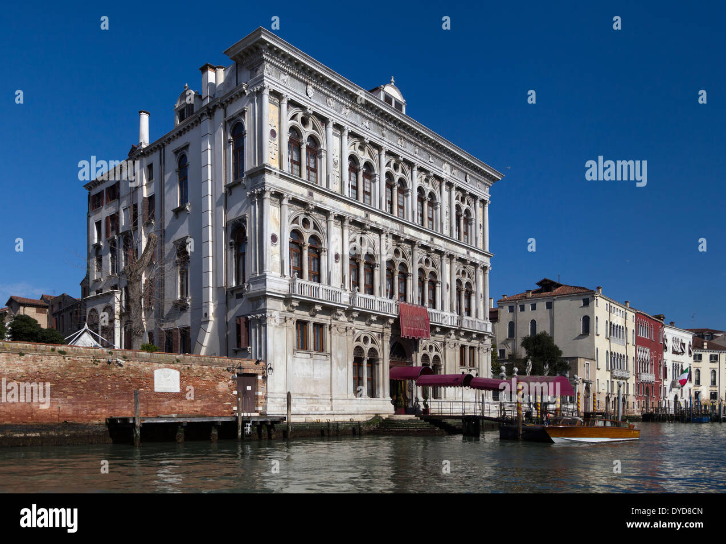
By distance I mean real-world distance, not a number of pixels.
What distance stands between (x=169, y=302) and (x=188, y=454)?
14283mm

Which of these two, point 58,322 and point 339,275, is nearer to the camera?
point 339,275

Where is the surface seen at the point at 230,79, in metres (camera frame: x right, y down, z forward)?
(-5.74, -8.35, 30.66)

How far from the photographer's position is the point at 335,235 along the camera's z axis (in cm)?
3158

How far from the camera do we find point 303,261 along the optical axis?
29.9 m

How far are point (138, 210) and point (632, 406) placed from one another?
51.8m

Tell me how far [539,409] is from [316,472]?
19405 millimetres

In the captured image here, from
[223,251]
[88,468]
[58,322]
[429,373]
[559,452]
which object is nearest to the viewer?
[88,468]

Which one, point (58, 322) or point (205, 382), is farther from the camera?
point (58, 322)

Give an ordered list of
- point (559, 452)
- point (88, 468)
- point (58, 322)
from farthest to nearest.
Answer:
1. point (58, 322)
2. point (559, 452)
3. point (88, 468)

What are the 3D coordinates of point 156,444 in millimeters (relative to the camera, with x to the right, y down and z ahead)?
(-6548, 5489, 22409)

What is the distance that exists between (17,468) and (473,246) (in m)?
30.2

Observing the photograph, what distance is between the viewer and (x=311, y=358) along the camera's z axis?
29402 mm

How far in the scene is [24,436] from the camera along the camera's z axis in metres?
20.0

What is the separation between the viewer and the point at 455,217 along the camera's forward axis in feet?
133

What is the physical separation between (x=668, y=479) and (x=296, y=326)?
53.7 ft

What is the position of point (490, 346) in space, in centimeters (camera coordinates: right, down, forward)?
(765, 446, 4236)

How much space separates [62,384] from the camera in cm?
2139

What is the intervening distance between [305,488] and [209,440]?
41.0 feet

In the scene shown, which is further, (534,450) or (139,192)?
(139,192)

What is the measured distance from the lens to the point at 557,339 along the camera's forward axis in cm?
5919

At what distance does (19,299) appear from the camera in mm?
58473
